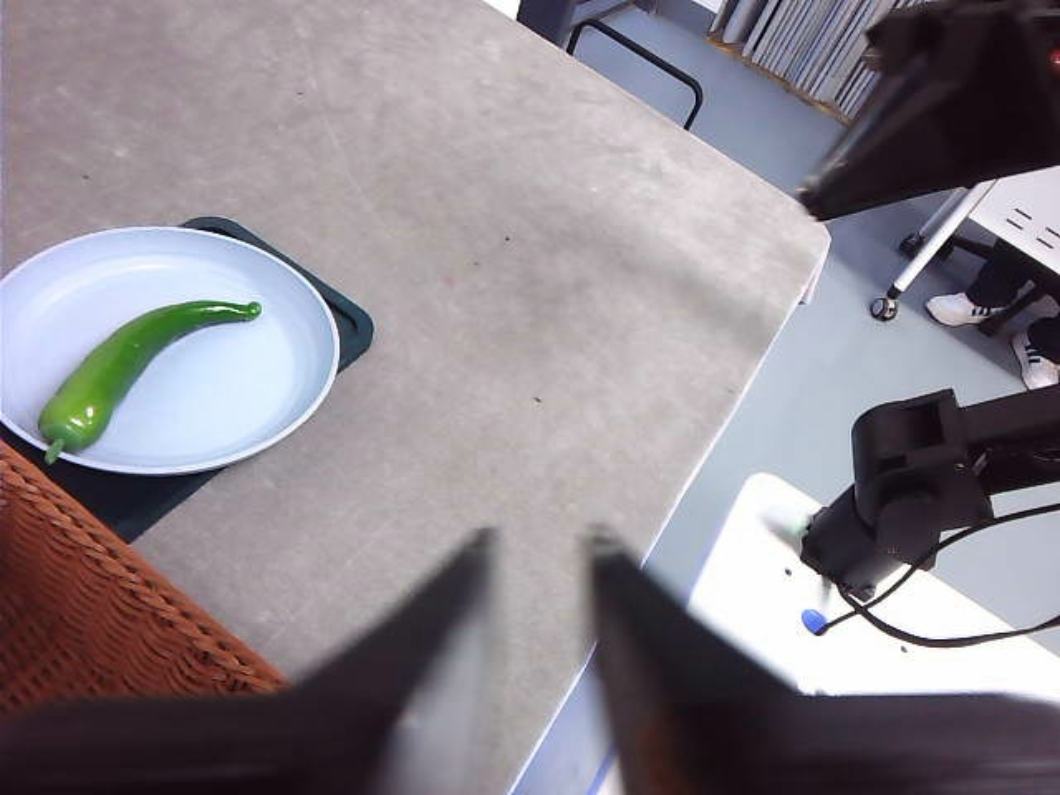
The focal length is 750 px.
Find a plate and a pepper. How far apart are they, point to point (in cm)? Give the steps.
Plate: pixel (232, 414), depth ≈ 47.4 cm
Pepper: pixel (125, 363), depth ≈ 45.6 cm
Gap across the image ≈ 6.5 cm
Depth gap = 47.4 - 45.6 = 1.8 cm
Total distance = √(gap across the image² + depth gap²) = √(6.5² + 1.8²) = 6.7 cm
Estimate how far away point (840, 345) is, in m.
2.170
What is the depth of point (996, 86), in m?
0.285
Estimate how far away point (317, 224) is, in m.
0.619
